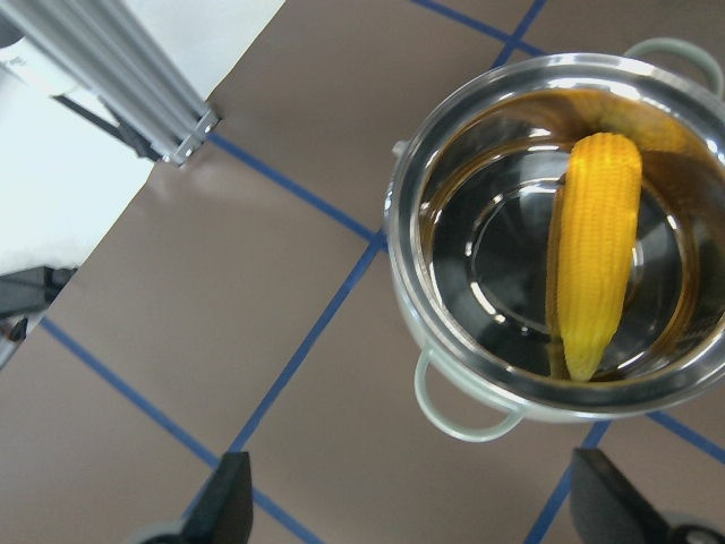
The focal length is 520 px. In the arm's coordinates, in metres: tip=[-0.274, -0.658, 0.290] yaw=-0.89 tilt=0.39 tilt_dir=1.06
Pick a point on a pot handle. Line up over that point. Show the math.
Pot handle: pixel (465, 433)
Going straight down, the gripper lands at: (435, 430)
Error right in the image ≈ 0.021 m
Error up in the image ≈ 0.002 m
Image right, in the arm's axes = (cos(yaw), sin(yaw)) = (cos(-0.89), sin(-0.89)) = (0.629, -0.777)
Image up, in the arm's axes = (-sin(yaw), cos(yaw)) = (0.777, 0.629)
Move = error right * image right + error up * image up = 0.021 * (0.629, -0.777) + 0.002 * (0.777, 0.629) = (0.015, -0.015) m
New position = tip + move = (-0.274, -0.658) + (0.015, -0.015) = (-0.259, -0.673) m
Length of the move = sqrt(0.015^2 + (-0.015)^2) = 0.021 m
Lined up already (within 0.02 m)? 0.021 >= 0.02, so no
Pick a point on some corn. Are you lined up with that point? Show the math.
Corn: pixel (600, 206)
Going straight down, the gripper lands at: (435, 430)
Error right in the image ≈ 0.125 m
Error up in the image ≈ 0.152 m
Image right, in the arm's axes = (cos(yaw), sin(yaw)) = (cos(-0.89), sin(-0.89)) = (0.629, -0.777)
Image up, in the arm's axes = (-sin(yaw), cos(yaw)) = (0.777, 0.629)
Move = error right * image right + error up * image up = 0.125 * (0.629, -0.777) + 0.152 * (0.777, 0.629) = (0.197, -0.002) m
New position = tip + move = (-0.274, -0.658) + (0.197, -0.002) = (-0.077, -0.660) m
Length of the move = sqrt(0.197^2 + (-0.002)^2) = 0.197 m
Lined up (within 0.02 m)? 0.197 >= 0.02, so no
